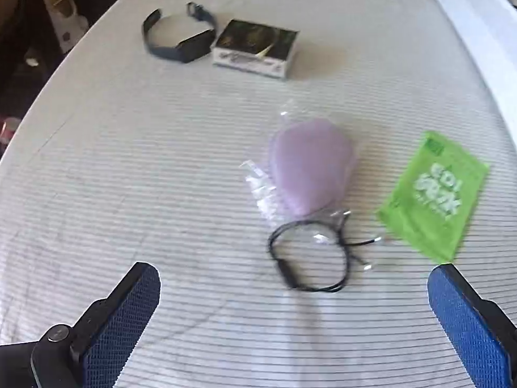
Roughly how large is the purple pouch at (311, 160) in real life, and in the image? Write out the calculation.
Real size: about 6.9 cm
Opposite edges: (296, 123), (331, 205)
Apparent size = sqrt((331 - 296)^2 + (205 - 123)^2) = 89 px
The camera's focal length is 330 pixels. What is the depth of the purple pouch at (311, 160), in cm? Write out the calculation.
Depth = focal length * real size / apparent size = 330 * 6.9 / 89 = 25.6 cm
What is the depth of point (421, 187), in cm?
25.1
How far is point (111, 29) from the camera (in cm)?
33.1
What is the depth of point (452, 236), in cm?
22.9
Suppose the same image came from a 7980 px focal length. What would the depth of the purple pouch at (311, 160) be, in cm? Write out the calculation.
Depth = focal length * real size / apparent size = 7980 * 6.9 / 89 = 618.7 cm
